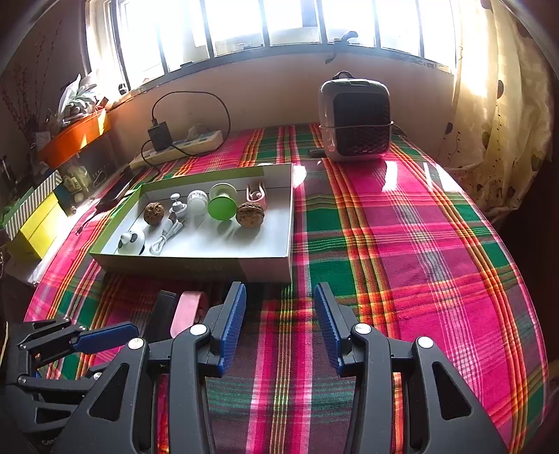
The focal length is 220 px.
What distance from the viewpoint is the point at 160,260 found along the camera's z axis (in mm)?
168

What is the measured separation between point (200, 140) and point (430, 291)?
492 mm

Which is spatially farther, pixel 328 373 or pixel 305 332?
pixel 305 332

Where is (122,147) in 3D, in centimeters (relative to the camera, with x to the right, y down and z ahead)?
(-50.4, -28.2, 52.2)

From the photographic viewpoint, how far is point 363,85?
233mm

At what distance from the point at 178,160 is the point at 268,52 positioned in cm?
33.7

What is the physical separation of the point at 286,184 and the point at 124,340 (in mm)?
248

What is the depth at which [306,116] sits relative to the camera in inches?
19.19

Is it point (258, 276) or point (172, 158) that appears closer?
point (258, 276)

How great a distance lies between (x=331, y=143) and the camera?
0.957 ft

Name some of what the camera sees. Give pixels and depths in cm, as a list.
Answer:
- small heater (355,120): 26.1 cm
- power strip (182,147): 42.9 cm
- box (196,265): 16.6 cm

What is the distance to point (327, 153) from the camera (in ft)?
1.027

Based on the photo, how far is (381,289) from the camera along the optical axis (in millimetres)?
159

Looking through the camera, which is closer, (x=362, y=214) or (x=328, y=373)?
(x=328, y=373)

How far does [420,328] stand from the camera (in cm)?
12.7

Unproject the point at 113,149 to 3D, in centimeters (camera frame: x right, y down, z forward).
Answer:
(-52.5, -26.9, 49.9)

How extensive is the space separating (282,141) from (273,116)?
131mm

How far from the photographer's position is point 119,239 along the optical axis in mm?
240
